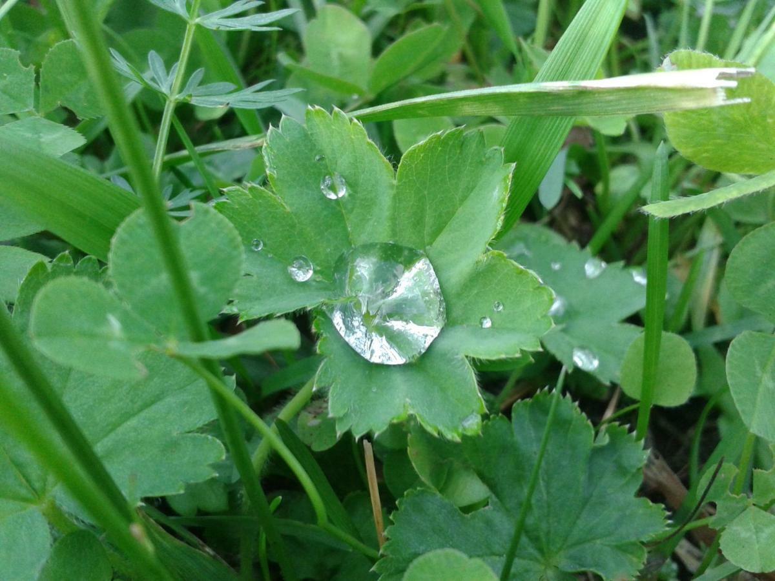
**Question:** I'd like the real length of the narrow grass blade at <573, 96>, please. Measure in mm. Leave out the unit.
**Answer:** 48

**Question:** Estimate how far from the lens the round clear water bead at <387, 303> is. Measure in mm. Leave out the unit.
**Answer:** 140

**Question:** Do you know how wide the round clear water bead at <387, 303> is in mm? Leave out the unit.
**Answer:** 14

